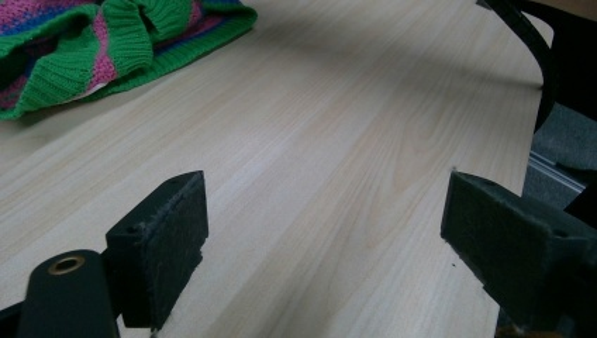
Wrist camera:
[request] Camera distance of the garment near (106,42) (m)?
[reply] Roughly 0.178 m.
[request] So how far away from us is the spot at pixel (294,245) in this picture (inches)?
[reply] Roughly 5.9 in.
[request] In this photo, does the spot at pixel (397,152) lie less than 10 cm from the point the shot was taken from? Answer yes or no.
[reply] No
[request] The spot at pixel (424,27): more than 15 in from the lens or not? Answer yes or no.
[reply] No
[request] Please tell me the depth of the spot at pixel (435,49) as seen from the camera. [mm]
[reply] 283 mm or so.
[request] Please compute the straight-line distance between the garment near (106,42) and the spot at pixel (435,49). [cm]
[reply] Estimated: 26.5 cm.
